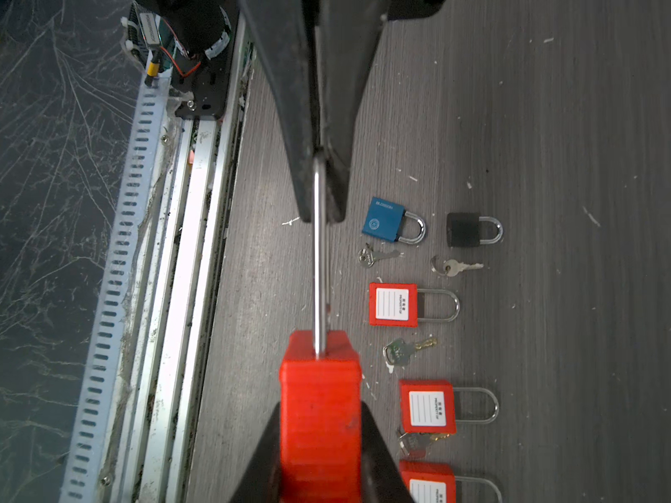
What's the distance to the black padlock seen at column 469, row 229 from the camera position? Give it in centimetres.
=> ~28.8 centimetres
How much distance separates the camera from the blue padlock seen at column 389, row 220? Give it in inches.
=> ~11.5 inches
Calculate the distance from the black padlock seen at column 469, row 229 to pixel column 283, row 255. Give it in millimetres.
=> ~194 millimetres
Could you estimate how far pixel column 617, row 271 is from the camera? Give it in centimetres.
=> ~28.2 centimetres
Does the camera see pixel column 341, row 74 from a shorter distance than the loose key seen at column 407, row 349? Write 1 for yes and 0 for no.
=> 1
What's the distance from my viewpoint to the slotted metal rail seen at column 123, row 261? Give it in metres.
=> ~0.315 metres
